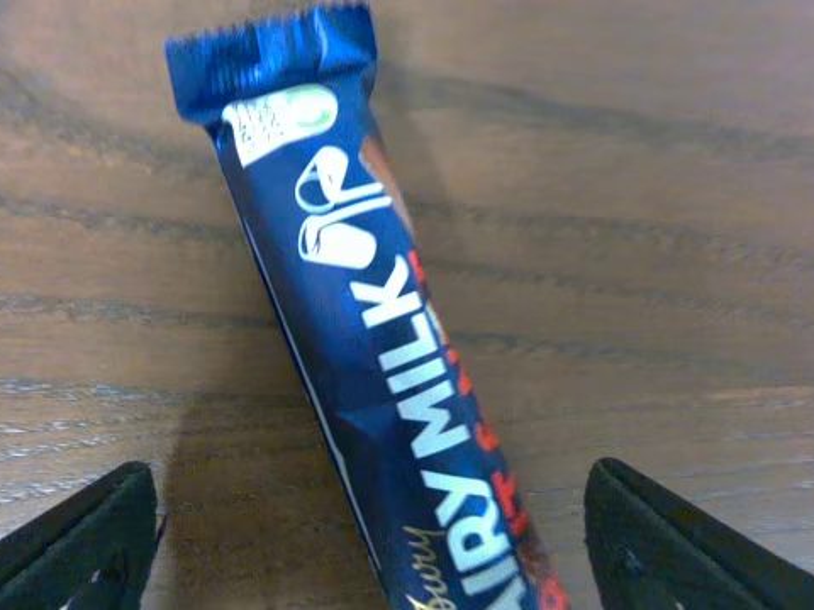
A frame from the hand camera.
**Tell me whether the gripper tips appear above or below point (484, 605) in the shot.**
Above

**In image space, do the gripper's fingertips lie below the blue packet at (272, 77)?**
Yes

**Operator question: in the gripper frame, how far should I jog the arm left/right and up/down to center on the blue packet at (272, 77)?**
Left 1.6 cm and up 6.7 cm

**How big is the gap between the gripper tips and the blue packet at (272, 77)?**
Approximately 7.6 cm

